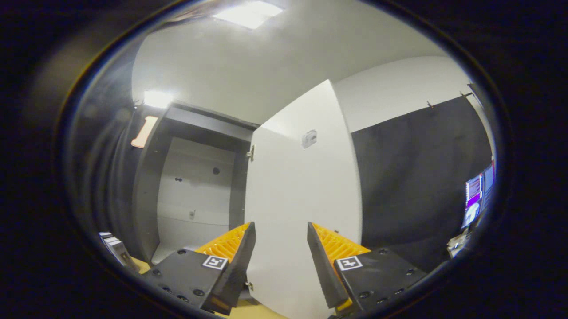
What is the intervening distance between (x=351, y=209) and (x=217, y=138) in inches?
21.79

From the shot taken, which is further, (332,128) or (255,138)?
(255,138)

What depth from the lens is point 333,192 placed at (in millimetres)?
226

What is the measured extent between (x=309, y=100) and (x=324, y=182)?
0.802 feet

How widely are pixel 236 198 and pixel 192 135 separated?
37.4 cm

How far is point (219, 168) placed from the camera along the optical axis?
2.256ft

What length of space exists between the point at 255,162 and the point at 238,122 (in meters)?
0.210

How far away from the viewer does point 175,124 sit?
1.322 ft

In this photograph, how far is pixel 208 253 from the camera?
7.4 centimetres

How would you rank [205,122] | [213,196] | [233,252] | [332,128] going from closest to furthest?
[233,252], [332,128], [205,122], [213,196]

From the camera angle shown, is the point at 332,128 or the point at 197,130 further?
the point at 197,130

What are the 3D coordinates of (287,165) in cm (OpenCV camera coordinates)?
(0.0, -0.1, 33.8)

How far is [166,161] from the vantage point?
511 millimetres

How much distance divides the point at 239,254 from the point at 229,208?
62.3 cm

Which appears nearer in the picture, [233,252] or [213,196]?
[233,252]

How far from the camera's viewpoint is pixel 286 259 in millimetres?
252

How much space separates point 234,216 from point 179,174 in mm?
340

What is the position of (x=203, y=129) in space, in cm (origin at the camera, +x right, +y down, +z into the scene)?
(-31.0, -15.2, 45.3)

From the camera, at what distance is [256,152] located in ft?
1.587

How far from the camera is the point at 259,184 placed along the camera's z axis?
0.413m

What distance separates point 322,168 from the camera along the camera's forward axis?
0.257 m

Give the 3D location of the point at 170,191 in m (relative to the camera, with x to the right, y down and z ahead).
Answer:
(-0.528, 0.133, 0.485)

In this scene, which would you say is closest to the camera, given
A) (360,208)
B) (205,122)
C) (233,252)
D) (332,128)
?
(233,252)
